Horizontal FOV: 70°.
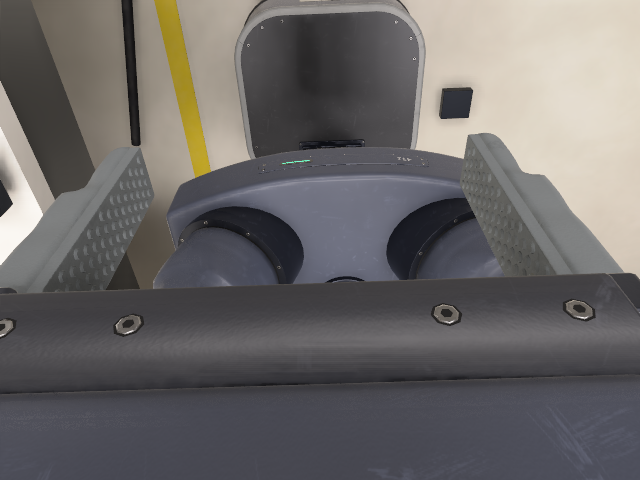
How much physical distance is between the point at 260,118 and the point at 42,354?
47.73 inches

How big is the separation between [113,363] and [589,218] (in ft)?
6.52

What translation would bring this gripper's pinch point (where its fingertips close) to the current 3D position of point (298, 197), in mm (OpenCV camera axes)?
(-21, -27, 408)

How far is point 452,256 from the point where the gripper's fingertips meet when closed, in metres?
0.40

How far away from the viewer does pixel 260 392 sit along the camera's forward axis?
6.2 centimetres

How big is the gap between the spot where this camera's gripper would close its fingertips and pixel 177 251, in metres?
0.42

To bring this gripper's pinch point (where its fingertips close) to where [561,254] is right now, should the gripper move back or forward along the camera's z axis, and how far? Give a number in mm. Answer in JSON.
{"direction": "back", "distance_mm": 60}

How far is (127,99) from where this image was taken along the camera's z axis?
144.5 cm

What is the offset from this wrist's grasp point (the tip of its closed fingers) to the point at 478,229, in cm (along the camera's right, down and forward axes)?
(19.1, 1.4, 37.4)

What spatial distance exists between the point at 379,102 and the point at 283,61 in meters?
0.27

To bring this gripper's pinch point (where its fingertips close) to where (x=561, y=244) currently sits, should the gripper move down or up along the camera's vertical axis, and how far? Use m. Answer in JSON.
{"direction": "down", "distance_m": 0.027}

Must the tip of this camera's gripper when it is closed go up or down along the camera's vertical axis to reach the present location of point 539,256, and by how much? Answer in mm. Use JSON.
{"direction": "down", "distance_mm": 30}

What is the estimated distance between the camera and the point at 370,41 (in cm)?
111.0

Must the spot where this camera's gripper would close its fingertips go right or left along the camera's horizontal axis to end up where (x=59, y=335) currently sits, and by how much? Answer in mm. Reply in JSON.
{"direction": "left", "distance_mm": 35}

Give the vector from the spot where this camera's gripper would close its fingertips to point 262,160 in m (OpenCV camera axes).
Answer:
(-0.071, -0.080, 0.447)

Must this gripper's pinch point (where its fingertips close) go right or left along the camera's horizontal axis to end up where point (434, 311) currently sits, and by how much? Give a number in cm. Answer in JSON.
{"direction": "right", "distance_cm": 2.3}

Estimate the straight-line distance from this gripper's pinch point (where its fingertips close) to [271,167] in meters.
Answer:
0.43

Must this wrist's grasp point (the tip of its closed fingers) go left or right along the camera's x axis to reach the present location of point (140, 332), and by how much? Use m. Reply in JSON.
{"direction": "left", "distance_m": 0.023}

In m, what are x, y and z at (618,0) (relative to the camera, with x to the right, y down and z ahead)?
(0.842, -0.675, 1.290)

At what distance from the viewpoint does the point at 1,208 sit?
2.038ft
